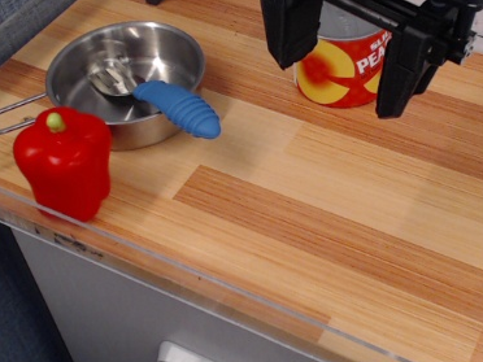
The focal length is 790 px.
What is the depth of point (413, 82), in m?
0.305
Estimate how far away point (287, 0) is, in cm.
32.1
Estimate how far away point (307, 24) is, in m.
0.346
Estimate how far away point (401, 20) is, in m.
0.302
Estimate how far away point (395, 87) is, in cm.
31.1
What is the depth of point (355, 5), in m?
0.312
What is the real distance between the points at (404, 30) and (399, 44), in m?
0.007
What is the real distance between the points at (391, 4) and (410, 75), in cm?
2.9
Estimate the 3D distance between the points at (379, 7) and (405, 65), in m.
0.025
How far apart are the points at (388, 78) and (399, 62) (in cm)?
1.0
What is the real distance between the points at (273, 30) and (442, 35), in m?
0.077
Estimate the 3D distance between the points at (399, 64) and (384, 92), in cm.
1.8
